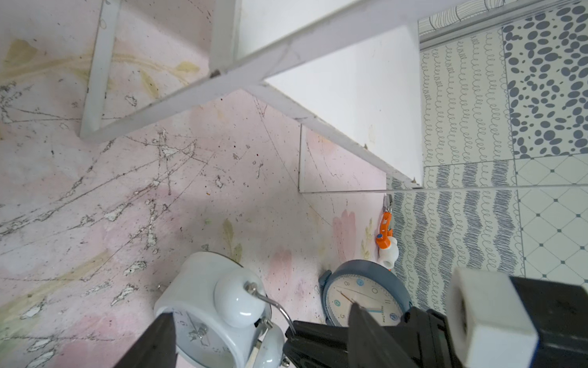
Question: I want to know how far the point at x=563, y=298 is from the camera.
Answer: 12.0 centimeters or so.

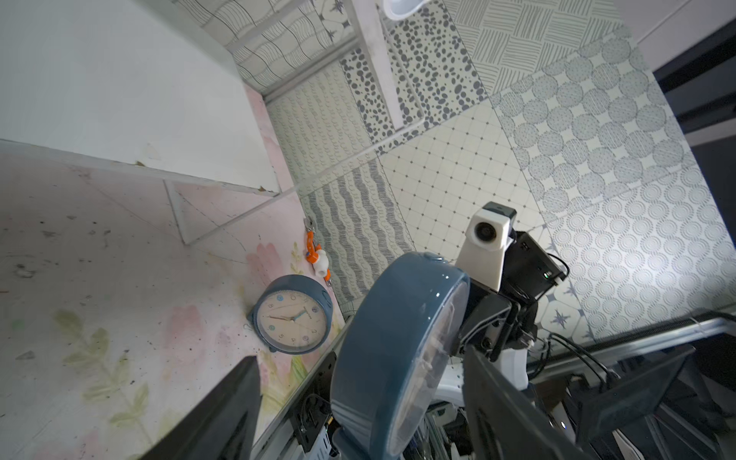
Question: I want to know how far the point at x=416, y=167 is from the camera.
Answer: 76.5 centimeters or so.

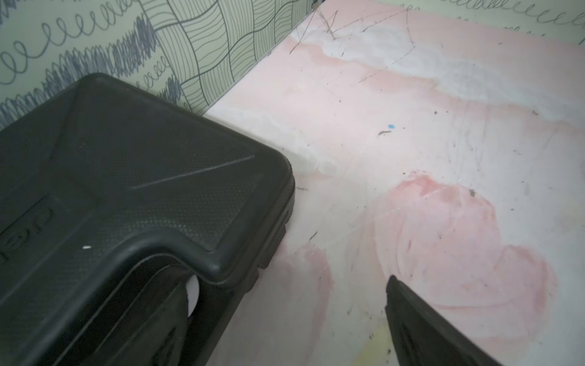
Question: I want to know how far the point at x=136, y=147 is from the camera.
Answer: 11.6 centimeters or so.

